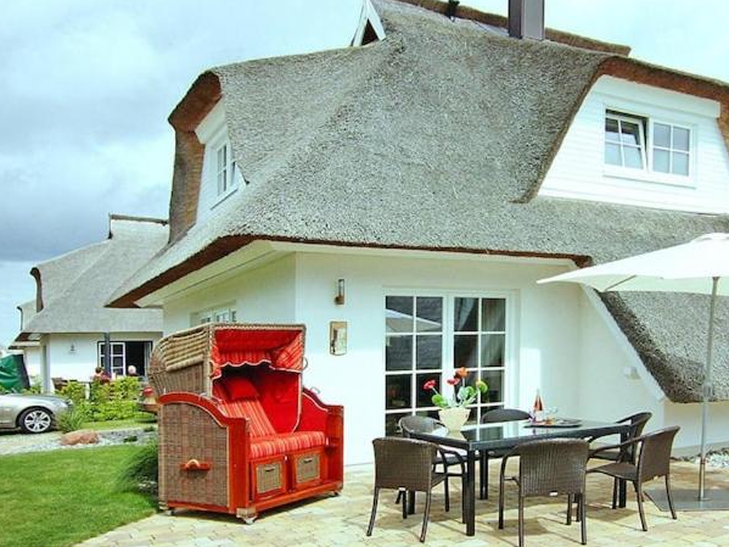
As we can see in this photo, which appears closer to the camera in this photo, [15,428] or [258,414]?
[258,414]

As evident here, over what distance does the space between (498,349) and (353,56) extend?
18.5ft

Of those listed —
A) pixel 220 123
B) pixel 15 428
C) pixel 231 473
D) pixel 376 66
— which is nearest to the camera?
pixel 231 473

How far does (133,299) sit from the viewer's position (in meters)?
16.2

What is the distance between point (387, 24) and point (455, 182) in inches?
154

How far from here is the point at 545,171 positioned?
1016cm

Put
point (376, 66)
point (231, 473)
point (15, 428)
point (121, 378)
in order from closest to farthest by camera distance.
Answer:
point (231, 473)
point (376, 66)
point (15, 428)
point (121, 378)

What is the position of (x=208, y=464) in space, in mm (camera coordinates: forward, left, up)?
(6788, 1466, -1835)

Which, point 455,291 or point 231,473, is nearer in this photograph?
point 231,473

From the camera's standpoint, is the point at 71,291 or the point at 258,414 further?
the point at 71,291

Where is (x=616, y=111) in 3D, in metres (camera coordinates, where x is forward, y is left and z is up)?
(11.32, -4.38, 2.83)

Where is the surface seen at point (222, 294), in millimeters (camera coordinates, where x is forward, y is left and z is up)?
(12833, 2535, -374)

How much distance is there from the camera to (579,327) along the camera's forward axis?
33.0 feet

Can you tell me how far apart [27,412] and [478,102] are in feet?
44.5

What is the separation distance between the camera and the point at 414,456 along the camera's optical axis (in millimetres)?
5684

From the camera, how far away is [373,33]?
13550mm

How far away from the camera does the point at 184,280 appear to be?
1363cm

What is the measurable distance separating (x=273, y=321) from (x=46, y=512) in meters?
3.45

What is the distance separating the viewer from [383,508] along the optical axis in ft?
22.8

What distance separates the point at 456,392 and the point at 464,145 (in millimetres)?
4889

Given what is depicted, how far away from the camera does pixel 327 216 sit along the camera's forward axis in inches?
322

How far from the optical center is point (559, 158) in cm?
1068

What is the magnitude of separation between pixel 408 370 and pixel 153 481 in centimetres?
336
